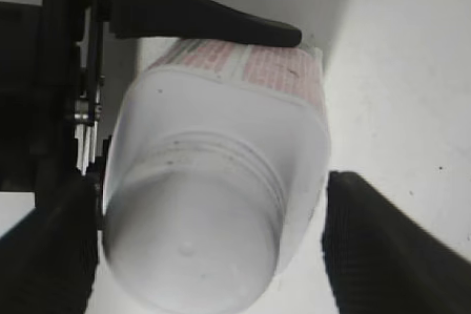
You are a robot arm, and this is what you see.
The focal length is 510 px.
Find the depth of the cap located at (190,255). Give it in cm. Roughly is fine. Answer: 11 cm
